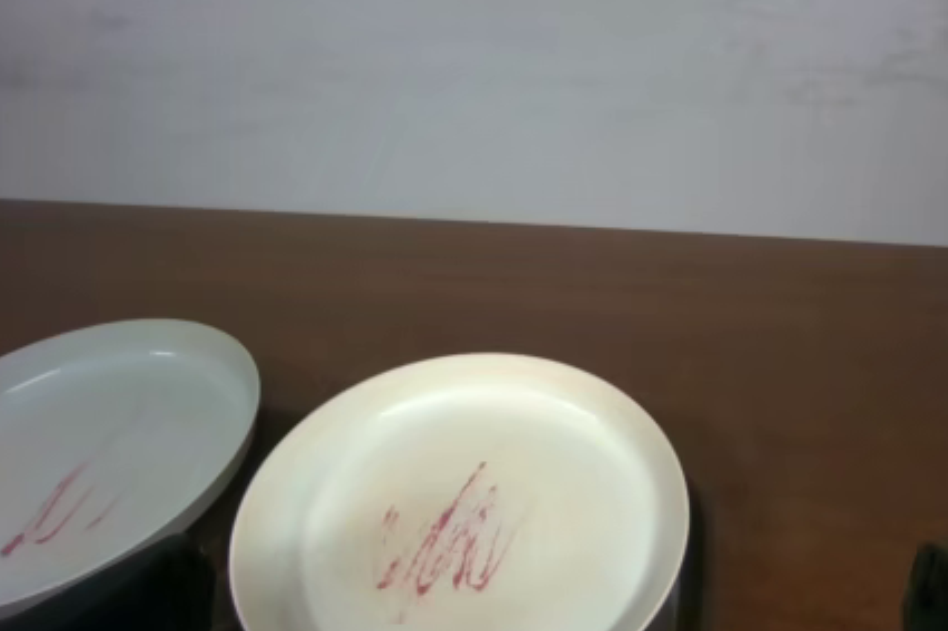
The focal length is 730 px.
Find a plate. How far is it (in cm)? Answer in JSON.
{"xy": [462, 525], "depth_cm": 31.3}
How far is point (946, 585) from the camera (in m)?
0.085
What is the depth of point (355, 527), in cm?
31.3
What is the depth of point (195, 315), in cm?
51.6
